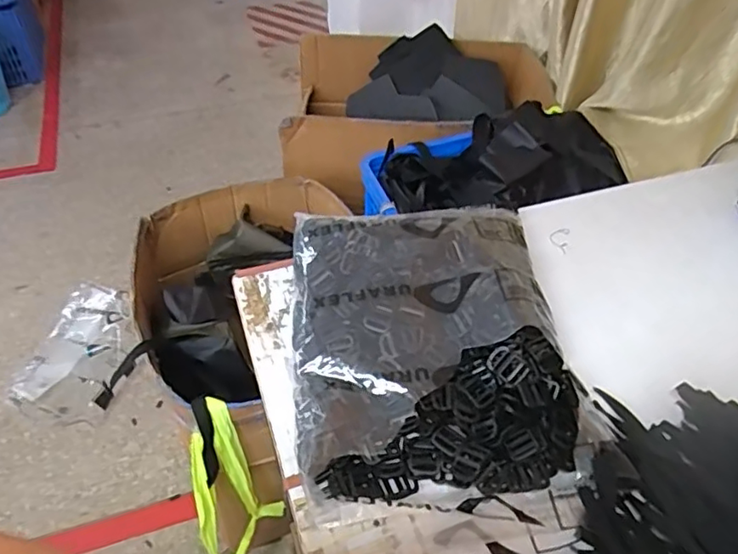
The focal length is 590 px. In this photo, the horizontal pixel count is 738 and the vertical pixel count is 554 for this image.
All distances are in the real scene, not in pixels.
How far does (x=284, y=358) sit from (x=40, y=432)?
3.283 ft

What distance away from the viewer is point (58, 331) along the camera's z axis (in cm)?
146.8

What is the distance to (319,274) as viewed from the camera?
2.004ft

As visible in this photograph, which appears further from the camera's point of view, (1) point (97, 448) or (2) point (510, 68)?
(2) point (510, 68)

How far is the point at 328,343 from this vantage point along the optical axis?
56.6cm

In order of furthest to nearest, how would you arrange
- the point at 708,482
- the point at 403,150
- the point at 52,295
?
1. the point at 52,295
2. the point at 403,150
3. the point at 708,482

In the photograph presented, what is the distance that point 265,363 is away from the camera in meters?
0.60

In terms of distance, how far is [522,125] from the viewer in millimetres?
1093

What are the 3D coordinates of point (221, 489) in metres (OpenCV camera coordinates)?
(-0.238, 0.343, 0.957)

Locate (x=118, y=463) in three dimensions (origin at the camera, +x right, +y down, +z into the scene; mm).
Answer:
(-542, 404, 1284)

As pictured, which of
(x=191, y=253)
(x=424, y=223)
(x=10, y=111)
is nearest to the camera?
(x=424, y=223)

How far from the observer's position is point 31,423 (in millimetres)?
1329

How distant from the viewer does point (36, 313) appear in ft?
5.13

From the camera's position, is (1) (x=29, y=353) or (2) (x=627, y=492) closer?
(2) (x=627, y=492)

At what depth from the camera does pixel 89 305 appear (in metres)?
1.49

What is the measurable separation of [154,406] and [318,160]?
68.9cm

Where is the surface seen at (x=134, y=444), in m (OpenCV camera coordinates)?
(-0.517, 0.370, 1.310)

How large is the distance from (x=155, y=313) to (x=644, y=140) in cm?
99.8

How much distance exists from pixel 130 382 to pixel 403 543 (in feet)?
3.60

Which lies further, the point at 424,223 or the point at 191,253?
the point at 191,253

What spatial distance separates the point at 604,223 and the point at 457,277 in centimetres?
26.2

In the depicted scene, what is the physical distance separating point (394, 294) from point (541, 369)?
0.511 feet

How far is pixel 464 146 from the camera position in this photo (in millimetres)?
1138
